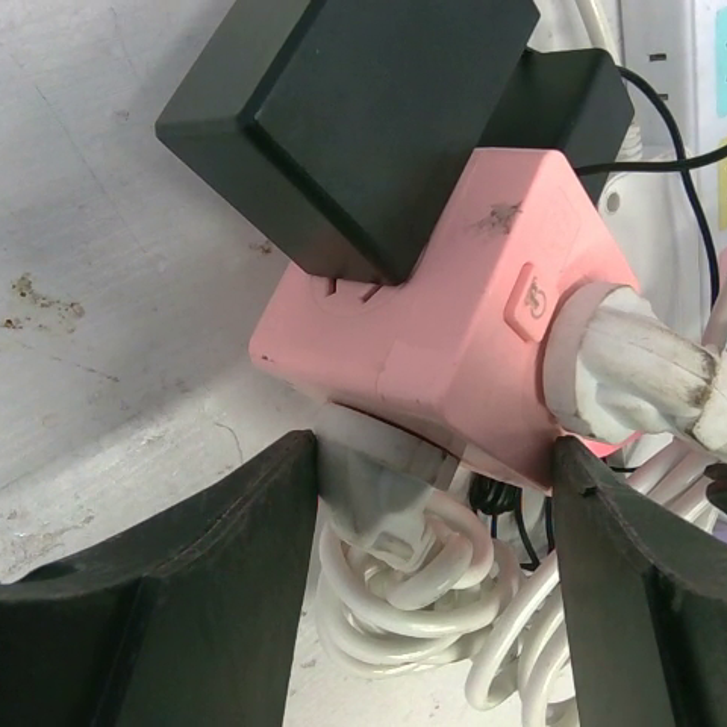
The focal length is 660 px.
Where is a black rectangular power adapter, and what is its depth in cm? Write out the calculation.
Pixel: (332, 106)
Endpoints: (217, 32), (466, 160)
Span in pixels = sqrt((466 - 217)^2 + (160 - 32)^2) = 280 px
Actual span ≈ 4.9 cm
Distance from the camera = focal length * actual span / span in pixels = 660 * 4.9 / 280 = 11.6 cm
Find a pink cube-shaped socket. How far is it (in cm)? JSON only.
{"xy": [417, 352], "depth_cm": 11.9}
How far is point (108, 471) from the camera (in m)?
0.168
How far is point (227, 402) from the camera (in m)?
0.182
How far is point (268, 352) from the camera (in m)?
0.135
